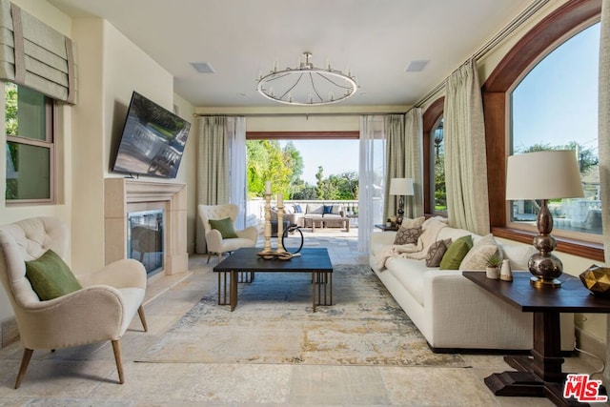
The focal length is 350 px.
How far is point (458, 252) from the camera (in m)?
2.879
